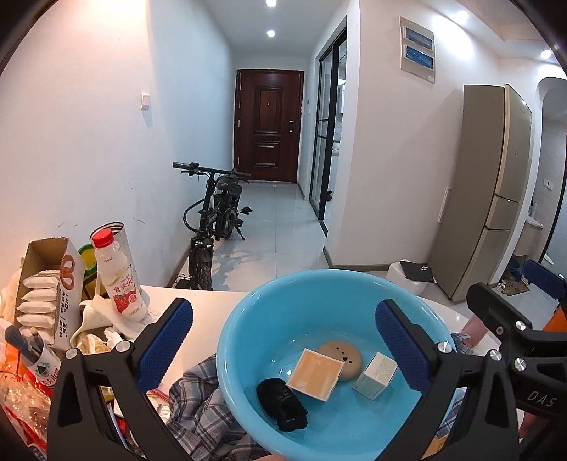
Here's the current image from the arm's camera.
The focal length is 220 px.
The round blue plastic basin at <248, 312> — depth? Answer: about 0.268 m
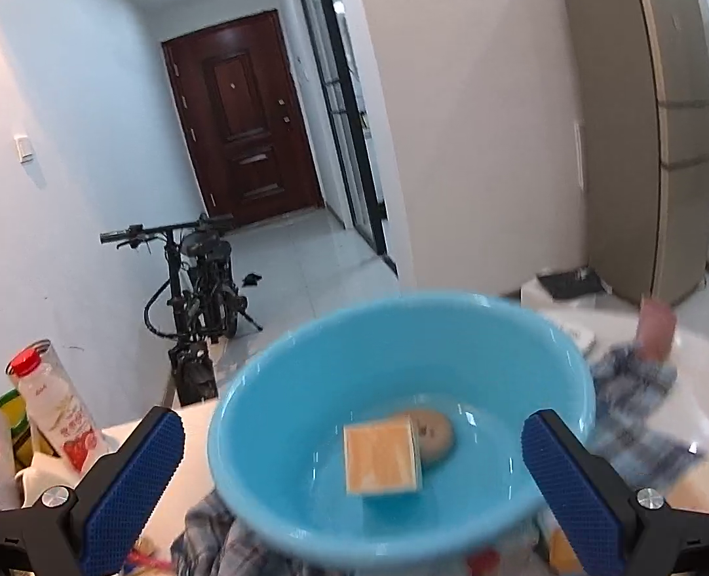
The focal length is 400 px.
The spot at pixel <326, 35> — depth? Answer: about 2.152 m
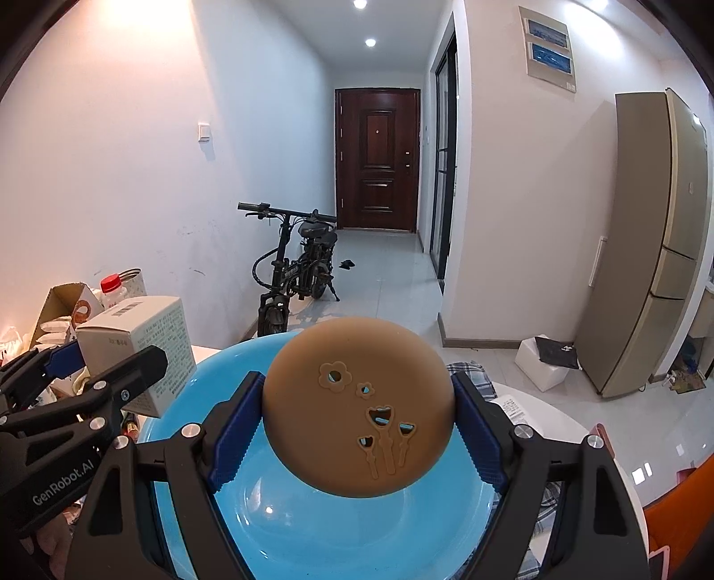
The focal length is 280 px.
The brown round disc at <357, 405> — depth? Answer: about 0.098 m
